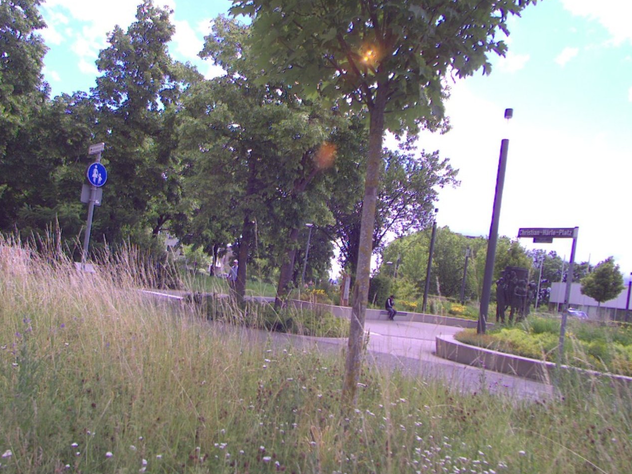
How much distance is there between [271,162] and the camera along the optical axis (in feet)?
45.9

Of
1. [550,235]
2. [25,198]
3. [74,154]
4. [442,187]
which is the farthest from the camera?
[442,187]

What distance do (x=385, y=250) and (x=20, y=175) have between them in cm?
2316

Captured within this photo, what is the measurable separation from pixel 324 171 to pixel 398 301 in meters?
18.6

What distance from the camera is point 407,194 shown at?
28334mm

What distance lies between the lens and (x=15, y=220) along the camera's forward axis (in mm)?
20094

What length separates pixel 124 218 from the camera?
2212 centimetres

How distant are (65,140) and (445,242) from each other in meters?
65.2

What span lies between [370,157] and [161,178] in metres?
18.2

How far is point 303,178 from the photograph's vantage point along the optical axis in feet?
48.7

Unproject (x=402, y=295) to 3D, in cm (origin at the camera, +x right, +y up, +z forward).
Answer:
(569, -377, 3367)

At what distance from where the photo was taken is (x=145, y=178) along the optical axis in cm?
2015

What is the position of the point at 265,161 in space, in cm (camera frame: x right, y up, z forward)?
(-145, 206, 1418)

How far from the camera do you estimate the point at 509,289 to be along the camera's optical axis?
78.5 ft

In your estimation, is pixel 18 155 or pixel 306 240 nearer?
pixel 18 155

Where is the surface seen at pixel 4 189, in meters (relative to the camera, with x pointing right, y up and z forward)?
(-15.69, 2.34, 23.47)

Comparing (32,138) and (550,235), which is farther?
(32,138)

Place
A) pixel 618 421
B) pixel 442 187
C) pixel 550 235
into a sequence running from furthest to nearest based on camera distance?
pixel 442 187
pixel 550 235
pixel 618 421

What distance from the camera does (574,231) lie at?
9943mm

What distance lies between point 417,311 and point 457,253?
5080 centimetres

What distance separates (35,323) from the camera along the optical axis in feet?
15.5

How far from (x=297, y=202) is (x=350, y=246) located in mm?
17065

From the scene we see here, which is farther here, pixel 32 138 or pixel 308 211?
pixel 32 138
